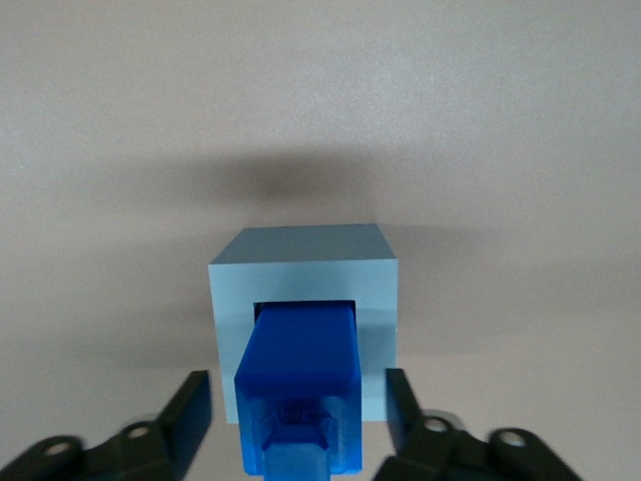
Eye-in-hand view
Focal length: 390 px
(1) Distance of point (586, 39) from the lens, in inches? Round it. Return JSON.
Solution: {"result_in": 9}
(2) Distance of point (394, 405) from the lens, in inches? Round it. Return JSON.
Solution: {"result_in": 5}
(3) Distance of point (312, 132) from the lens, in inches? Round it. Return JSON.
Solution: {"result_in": 10}
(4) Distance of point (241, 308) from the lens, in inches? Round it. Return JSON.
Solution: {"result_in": 7}
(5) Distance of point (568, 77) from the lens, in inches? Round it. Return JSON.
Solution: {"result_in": 9}
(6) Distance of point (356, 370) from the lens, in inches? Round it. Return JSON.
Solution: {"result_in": 5}
